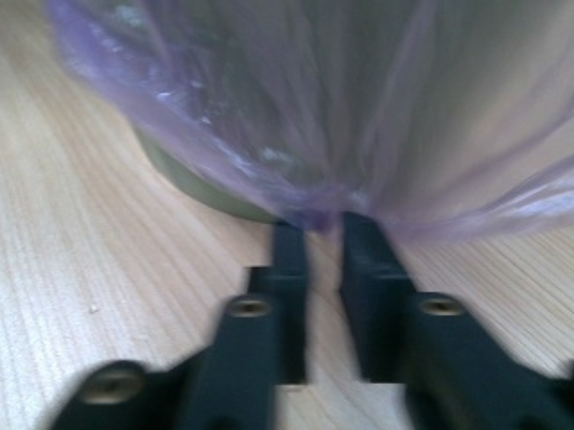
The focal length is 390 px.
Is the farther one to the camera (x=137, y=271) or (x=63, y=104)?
(x=63, y=104)

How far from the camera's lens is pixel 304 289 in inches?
3.05

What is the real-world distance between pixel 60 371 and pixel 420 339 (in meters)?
0.11

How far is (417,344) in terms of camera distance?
0.07 m

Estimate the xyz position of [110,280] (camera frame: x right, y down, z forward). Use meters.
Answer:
(-0.063, 0.023, 0.139)

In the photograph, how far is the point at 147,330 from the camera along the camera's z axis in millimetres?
130

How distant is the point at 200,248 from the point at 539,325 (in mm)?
127

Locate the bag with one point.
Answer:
(357, 108)

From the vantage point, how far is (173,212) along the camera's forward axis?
157 millimetres

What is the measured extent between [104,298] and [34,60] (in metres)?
0.15

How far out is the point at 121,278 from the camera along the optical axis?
14.0 centimetres

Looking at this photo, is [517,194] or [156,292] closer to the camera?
[156,292]

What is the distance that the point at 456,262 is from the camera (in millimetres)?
151

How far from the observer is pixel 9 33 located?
222 millimetres

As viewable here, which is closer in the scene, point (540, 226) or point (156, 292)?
point (156, 292)

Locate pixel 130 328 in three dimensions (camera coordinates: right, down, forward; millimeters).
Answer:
(-52, 38, 130)

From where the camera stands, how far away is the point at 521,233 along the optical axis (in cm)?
16.2

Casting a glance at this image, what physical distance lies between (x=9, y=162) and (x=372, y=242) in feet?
0.53
